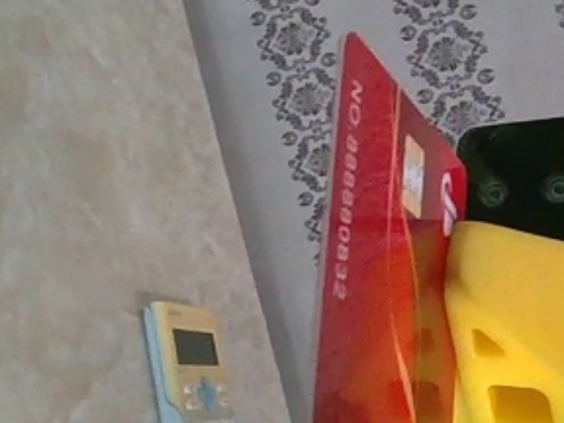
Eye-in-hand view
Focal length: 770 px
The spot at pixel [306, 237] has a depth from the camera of 72.9 cm.
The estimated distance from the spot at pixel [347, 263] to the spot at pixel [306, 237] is 62.7 cm.
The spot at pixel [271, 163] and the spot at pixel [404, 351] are 63.5 cm apart.
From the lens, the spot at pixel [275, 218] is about 73.9 cm away.
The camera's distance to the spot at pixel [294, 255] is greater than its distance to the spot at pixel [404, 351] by 62.0 cm.
